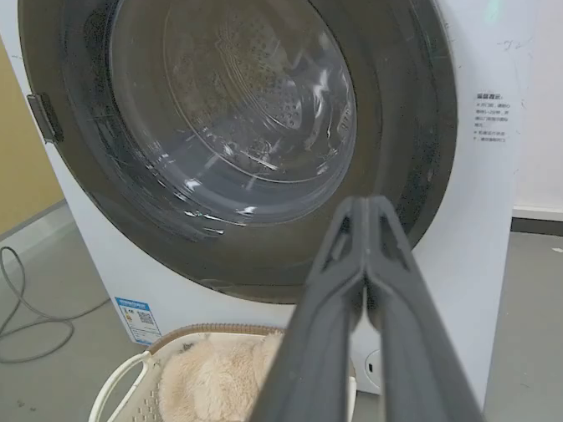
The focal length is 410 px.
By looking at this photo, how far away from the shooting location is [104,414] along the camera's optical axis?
713 mm

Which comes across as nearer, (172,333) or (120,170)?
(120,170)

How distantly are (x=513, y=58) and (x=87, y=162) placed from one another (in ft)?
1.637

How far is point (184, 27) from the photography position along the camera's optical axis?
46.9 cm

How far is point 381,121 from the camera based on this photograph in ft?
1.191

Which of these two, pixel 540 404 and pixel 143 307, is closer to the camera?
pixel 540 404

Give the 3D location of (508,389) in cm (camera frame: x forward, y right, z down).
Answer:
(60.5, 35.5, 28.6)

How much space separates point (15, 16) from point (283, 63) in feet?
1.051

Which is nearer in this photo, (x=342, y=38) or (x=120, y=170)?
(x=342, y=38)

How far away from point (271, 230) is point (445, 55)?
296 millimetres

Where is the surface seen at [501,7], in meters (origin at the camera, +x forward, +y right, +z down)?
(0.294, 0.175, -0.165)

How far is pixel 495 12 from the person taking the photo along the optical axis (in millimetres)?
298

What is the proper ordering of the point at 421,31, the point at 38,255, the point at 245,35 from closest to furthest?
the point at 421,31
the point at 245,35
the point at 38,255

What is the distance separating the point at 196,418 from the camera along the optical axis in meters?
0.561

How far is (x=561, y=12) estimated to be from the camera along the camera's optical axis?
2.130 feet

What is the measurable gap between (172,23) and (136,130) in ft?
0.476

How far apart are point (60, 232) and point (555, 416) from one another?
1.285 metres

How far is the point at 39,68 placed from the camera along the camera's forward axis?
504 millimetres

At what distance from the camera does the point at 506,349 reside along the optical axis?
26.10 inches

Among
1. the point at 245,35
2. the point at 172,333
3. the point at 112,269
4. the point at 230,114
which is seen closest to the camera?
the point at 245,35

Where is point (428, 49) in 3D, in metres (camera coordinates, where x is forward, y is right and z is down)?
(0.301, 0.114, -0.127)

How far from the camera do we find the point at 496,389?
61.0cm

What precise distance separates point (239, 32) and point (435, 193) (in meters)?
0.275
